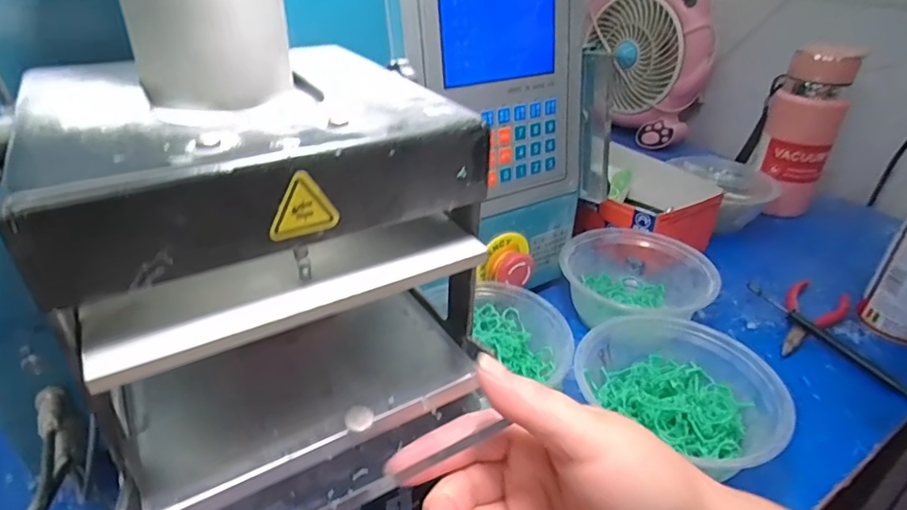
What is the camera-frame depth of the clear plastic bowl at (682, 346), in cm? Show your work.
Opposite edges: (592, 328), (786, 446)
Real span parallel to the image plane: about 16.2 cm
Span in the image = sqrt((786 - 592)^2 + (446 - 328)^2) = 227 px
Focal length: about 530 px
Distance = focal length * real span / span in the image = 530 * 16.2 / 227 = 37.8 cm
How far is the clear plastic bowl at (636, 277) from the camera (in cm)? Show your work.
Opposite edges: (566, 280), (715, 267)
Real span parallel to the image plane: about 14.2 cm
Span in the image = sqrt((715 - 566)^2 + (280 - 267)^2) = 150 px
Distance = focal length * real span / span in the image = 530 * 14.2 / 150 = 50.2 cm
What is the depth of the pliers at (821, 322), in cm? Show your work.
Opposite edges: (781, 346), (850, 300)
Real span parallel to the image plane: about 8.1 cm
Span in the image = sqrt((850 - 781)^2 + (346 - 300)^2) = 83 px
Distance = focal length * real span / span in the image = 530 * 8.1 / 83 = 51.7 cm
